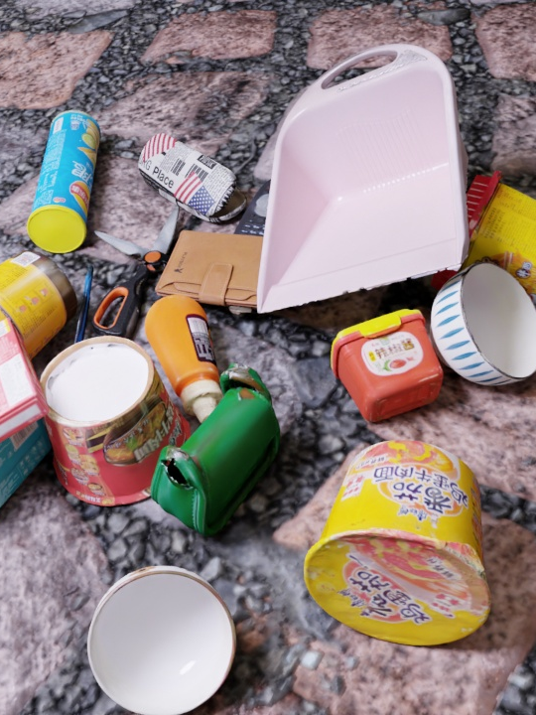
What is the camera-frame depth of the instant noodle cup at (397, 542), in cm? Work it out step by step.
Edge pixels: (406, 439), (407, 645)
True size across the view ≈ 16.1 cm
Apparent size = √((407 - 406)² + (645 - 439)²) = 206 px
Focal length ≈ 910 px
Depth = focal length · true size / apparent size = 910 · 16.1 / 206 = 71.1 cm
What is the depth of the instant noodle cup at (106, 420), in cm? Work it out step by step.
Edge pixels: (112, 335), (112, 506)
True size across the view ≈ 16.1 cm
Apparent size = 506 - 335 = 171 px
Depth = focal length · true size / apparent size = 910 · 16.1 / 171 = 85.7 cm
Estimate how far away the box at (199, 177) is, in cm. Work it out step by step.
Edge pixels: (142, 150), (243, 210)
True size across the view ≈ 14.4 cm
Apparent size = √((243 - 142)² + (210 - 150)²) = 117 px
Depth = focal length · true size / apparent size = 910 · 14.4 / 117 = 112.0 cm
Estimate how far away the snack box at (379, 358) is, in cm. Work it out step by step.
Edge pixels: (336, 377), (432, 342)
True size across the view ≈ 9.7 cm
Apparent size = √((432 - 336)² + (377 - 342)²) = 102 px
Depth = focal length · true size / apparent size = 910 · 9.7 / 102 = 86.5 cm
